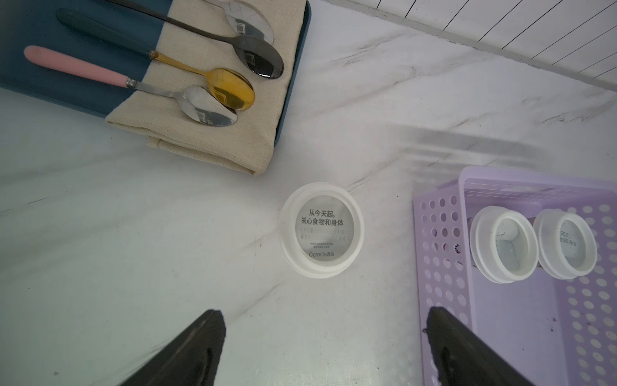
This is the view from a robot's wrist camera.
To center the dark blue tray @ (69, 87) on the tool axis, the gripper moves 23.1 cm left and 7.9 cm up.
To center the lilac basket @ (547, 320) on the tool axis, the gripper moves 33.6 cm right and 21.0 cm down.
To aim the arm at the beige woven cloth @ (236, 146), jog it 7.8 cm left and 3.2 cm up.
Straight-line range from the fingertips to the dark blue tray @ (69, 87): 29.2 cm.
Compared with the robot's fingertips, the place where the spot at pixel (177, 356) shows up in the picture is lower.
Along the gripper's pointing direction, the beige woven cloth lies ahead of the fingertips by 14.2 cm.
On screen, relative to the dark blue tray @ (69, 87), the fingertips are lower.
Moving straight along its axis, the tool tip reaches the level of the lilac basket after 14.0 cm.
